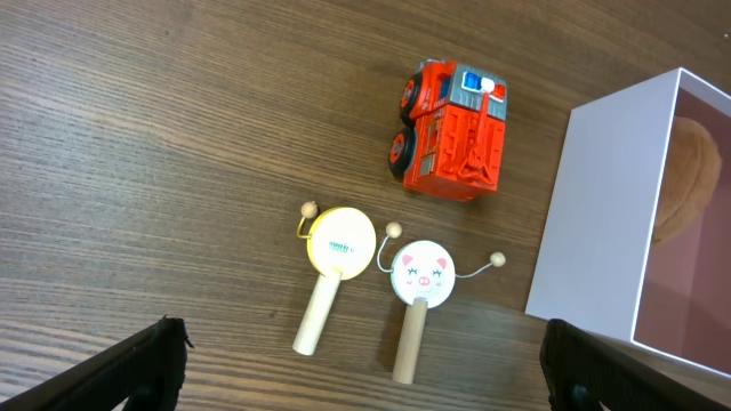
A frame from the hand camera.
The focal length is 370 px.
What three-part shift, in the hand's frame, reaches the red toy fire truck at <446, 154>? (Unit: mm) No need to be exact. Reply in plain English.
Approximately 49 mm to the right, 1 mm up and 145 mm forward.
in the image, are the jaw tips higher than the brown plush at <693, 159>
No.
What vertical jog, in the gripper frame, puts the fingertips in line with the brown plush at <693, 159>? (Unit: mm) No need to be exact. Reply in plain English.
The up/down move of the end effector in its own frame that lines it up with the brown plush at <693, 159> is 23 mm down.
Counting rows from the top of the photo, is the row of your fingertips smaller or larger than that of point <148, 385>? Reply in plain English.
The row number is smaller for the fingertips.
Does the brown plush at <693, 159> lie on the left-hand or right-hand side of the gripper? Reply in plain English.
From what I can see, right.
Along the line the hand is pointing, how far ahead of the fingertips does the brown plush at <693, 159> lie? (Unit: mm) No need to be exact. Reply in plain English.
Approx. 210 mm.
